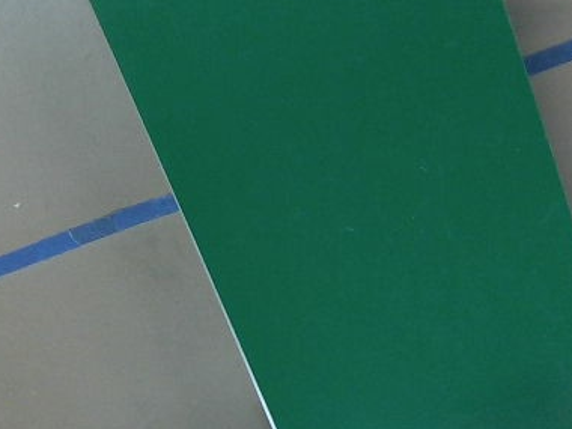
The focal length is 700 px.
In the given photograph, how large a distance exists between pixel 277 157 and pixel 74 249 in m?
0.14

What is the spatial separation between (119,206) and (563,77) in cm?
23.1

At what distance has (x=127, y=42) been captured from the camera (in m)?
0.27

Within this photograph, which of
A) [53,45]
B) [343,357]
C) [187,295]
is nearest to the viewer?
[343,357]

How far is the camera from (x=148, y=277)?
1.207 ft

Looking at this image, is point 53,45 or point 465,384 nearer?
point 465,384

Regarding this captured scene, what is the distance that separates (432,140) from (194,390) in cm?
19.4

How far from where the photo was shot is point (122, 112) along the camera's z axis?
35.1 centimetres

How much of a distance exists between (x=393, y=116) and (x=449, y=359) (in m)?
0.10

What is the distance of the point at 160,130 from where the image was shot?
0.28 m

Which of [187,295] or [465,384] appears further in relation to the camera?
[187,295]

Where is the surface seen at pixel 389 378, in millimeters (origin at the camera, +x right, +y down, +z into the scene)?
(44, 70, 297)

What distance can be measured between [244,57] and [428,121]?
7.6 centimetres

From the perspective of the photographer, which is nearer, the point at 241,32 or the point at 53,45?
the point at 241,32

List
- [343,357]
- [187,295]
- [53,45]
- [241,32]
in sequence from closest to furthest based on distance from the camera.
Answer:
[241,32]
[343,357]
[53,45]
[187,295]

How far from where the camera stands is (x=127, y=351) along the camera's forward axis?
37.7 centimetres

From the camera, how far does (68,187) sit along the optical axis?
36.0cm

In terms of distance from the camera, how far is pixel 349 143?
0.28 metres

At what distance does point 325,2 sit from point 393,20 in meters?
0.03

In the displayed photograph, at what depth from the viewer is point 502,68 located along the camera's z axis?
269mm

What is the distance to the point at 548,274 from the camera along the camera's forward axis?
11.18 inches

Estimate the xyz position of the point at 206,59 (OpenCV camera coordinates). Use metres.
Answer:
(-0.031, -0.060, 0.275)

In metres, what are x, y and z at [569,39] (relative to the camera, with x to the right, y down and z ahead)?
(0.138, -0.085, 0.335)
